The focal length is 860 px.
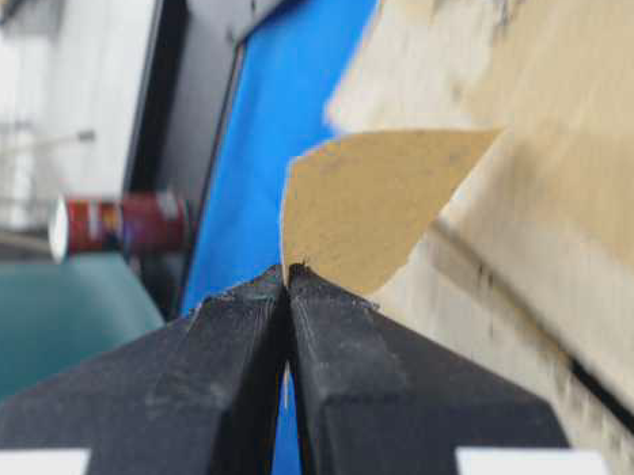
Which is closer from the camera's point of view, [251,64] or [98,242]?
[251,64]

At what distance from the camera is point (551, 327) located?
0.616ft

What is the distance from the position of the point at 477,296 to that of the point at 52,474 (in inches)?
6.08

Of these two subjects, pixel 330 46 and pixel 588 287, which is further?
pixel 330 46

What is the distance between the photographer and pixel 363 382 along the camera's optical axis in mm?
82

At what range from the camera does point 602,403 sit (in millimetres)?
178

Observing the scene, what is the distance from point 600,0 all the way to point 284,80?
0.33m

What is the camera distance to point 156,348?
9.5cm

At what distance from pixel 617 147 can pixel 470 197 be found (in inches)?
1.75

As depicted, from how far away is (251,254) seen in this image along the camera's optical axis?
1.763 feet

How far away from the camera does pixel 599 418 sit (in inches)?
6.93

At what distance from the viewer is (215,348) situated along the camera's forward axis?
0.10 meters

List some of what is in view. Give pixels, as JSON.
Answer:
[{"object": "tape", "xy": [371, 204]}]

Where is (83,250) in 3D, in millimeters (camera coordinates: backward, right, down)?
(-668, -182, 10)

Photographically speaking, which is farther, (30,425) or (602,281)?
(602,281)

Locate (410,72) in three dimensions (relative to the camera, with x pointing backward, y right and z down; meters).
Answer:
(-0.231, 0.025, -0.044)

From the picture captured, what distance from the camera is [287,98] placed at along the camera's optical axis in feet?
1.60

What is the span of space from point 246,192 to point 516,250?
1.168 ft
